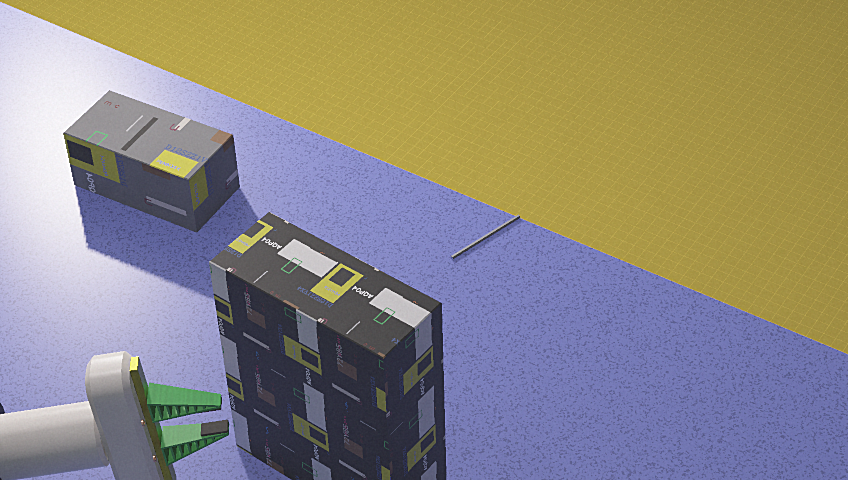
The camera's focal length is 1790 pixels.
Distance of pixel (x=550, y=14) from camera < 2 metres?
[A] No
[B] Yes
[A] No
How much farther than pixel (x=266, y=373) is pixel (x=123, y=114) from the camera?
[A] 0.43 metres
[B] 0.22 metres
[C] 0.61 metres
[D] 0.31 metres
[D] 0.31 metres
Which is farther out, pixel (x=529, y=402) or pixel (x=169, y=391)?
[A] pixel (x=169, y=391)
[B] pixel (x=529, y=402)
[B] pixel (x=529, y=402)
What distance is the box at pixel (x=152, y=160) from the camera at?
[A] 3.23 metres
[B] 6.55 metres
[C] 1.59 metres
[C] 1.59 metres
